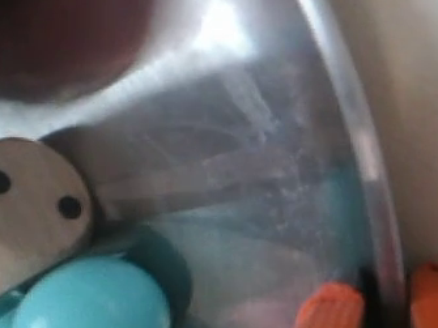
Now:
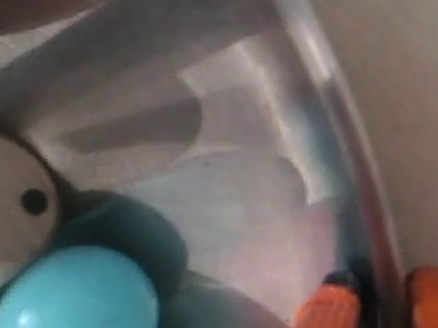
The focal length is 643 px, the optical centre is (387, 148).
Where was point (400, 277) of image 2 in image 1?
on the gripper
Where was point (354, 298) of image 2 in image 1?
on the gripper
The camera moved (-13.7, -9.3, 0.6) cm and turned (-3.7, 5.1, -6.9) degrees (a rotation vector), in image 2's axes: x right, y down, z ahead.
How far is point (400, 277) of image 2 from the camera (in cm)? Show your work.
Same point in image 1: it moves with the camera, so can't triangulate
Depth by eye ~ 10.9 cm
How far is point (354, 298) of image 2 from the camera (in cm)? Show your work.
Same point in image 1: it moves with the camera, so can't triangulate
Depth by eye ~ 10.2 cm
